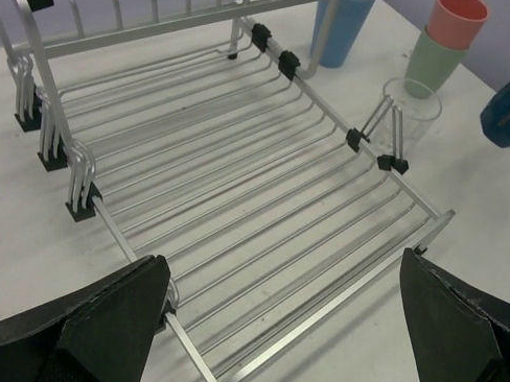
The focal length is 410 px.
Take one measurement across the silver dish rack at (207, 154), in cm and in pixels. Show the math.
True span ≈ 32.1 cm
Opposite edges: (67, 199), (318, 58)
Span in the image = √((318 − 67)² + (199 − 58)²) = 288 px
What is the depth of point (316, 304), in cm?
44.3
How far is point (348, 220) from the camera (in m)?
0.52
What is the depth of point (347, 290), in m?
0.35
